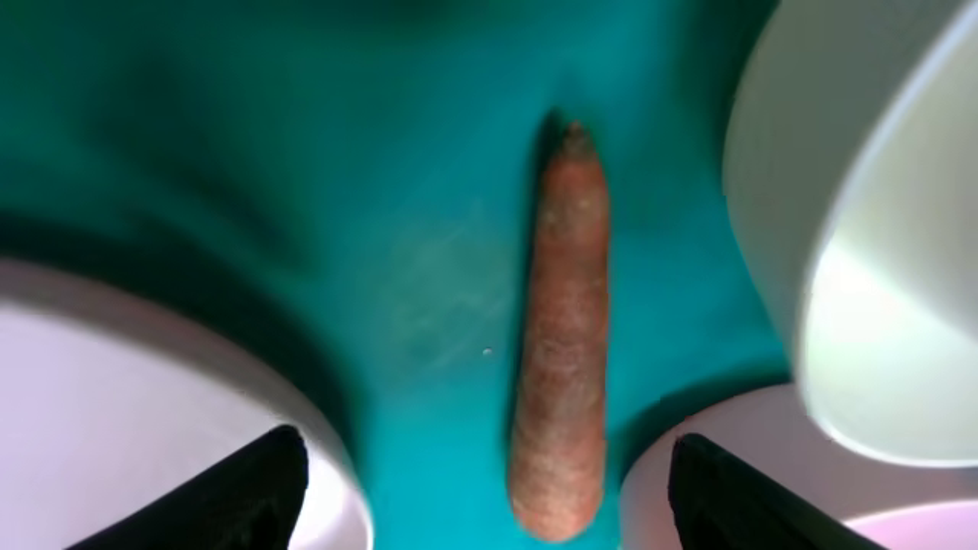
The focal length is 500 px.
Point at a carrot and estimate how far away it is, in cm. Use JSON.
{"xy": [558, 425], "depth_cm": 12.1}
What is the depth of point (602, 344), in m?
0.113
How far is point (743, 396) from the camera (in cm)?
14.9
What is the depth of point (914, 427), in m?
0.092
